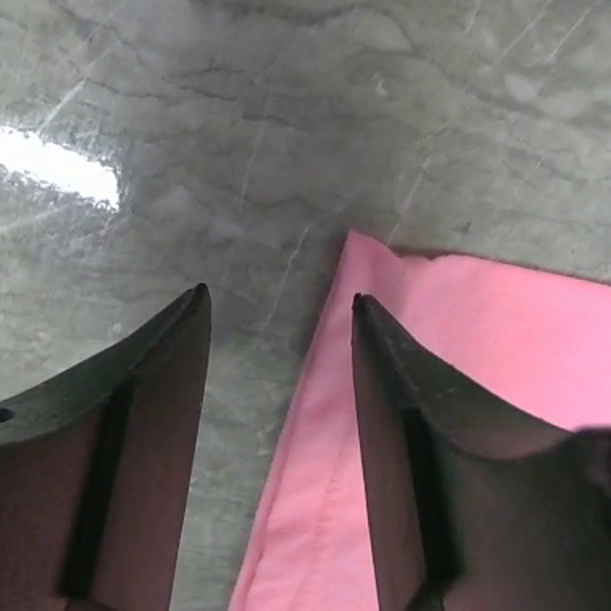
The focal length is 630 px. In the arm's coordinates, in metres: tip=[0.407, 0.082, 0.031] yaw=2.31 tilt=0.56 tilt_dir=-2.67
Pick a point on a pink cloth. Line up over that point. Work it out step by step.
Pink cloth: at (586, 354)
Where the gripper would land: (271, 274)
Gap right in the picture: about 0.096 m
Gap up in the picture: about -0.032 m
Picture right, in the arm's axes = (cos(yaw), sin(yaw)) = (cos(2.31), sin(2.31)) = (-0.674, 0.739)
Picture up, in the arm's axes = (-sin(yaw), cos(yaw)) = (-0.739, -0.674)
Move = gap right * picture right + gap up * picture up = 0.096 * (-0.674, 0.739) + (-0.032) * (-0.739, -0.674) = (-0.041, 0.093) m
Goal = tip + move = (0.407, 0.082) + (-0.041, 0.093) = (0.366, 0.175) m
Length of the move = sqrt((-0.041)^2 + 0.093^2) = 0.102 m
Lined up before moving (within 0.02 m)? 0.102 >= 0.02, so no
